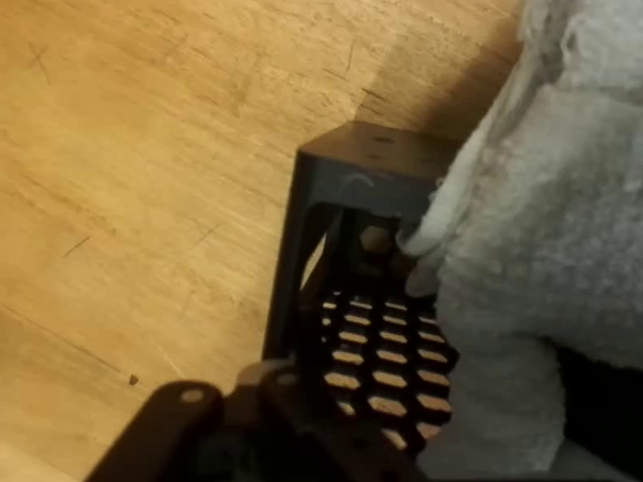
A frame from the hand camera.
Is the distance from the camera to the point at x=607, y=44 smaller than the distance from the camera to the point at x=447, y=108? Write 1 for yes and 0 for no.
1
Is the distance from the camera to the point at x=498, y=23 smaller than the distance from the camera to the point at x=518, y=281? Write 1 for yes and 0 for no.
0
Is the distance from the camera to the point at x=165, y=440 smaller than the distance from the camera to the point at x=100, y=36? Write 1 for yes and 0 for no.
1
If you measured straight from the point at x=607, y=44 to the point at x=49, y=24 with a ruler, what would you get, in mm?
241 mm.
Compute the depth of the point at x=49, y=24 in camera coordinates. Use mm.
276 mm.
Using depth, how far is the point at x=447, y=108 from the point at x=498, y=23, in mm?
38 mm.
